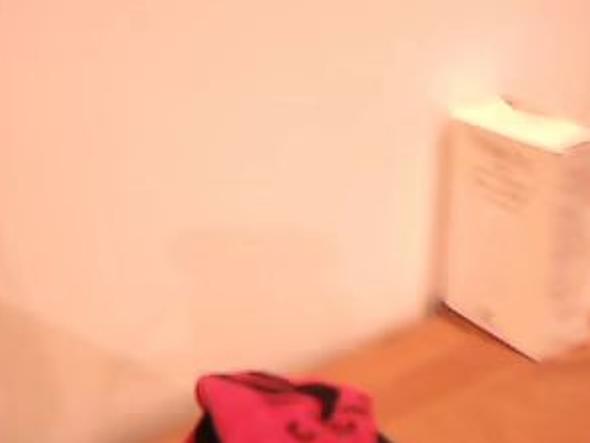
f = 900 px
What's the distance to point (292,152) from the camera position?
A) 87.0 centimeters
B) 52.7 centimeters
B
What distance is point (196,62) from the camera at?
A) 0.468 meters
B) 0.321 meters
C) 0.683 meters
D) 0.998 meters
A
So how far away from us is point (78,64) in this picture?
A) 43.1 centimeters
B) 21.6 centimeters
A
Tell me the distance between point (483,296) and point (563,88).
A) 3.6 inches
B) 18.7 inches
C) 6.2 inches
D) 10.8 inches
C
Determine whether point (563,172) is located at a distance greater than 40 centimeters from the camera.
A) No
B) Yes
B
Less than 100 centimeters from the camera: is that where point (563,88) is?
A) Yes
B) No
A
